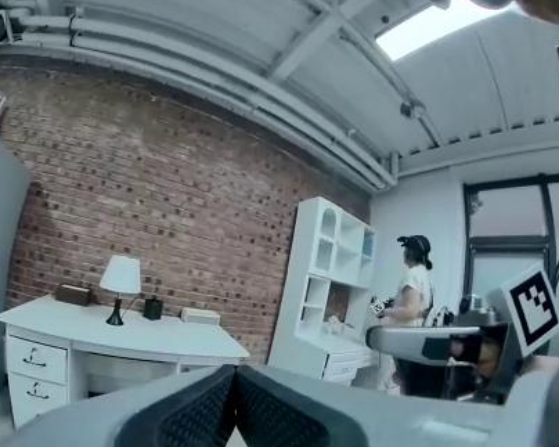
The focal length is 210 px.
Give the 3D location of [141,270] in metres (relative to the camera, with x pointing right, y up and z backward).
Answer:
(-0.924, -0.298, -1.181)

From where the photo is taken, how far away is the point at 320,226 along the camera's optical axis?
1769 millimetres

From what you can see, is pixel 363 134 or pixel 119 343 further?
pixel 363 134

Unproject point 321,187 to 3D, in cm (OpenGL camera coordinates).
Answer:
(46.5, 39.7, -235.5)

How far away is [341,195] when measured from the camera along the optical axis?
8.380ft

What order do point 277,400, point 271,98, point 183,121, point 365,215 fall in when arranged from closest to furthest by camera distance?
point 277,400 < point 183,121 < point 271,98 < point 365,215

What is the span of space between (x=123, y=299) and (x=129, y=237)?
43.4cm

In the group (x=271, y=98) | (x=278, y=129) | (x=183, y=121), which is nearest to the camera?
(x=183, y=121)

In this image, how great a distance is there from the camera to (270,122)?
1872mm

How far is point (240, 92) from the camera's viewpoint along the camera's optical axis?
1577mm

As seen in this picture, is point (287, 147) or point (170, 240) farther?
point (287, 147)

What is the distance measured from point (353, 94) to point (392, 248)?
1.704 meters

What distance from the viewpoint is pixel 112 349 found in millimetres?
563

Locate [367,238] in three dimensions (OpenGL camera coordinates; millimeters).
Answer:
(981, -149, -2325)

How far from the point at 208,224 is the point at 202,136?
0.740m

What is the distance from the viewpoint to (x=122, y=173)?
1.195 m

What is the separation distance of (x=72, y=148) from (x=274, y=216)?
5.565ft

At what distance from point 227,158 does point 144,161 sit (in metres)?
0.668

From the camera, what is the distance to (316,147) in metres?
2.155

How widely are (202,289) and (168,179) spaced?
34.35 inches

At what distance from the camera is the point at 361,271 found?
2165 mm

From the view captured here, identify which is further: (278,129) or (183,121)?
(278,129)

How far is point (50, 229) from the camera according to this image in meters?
0.847
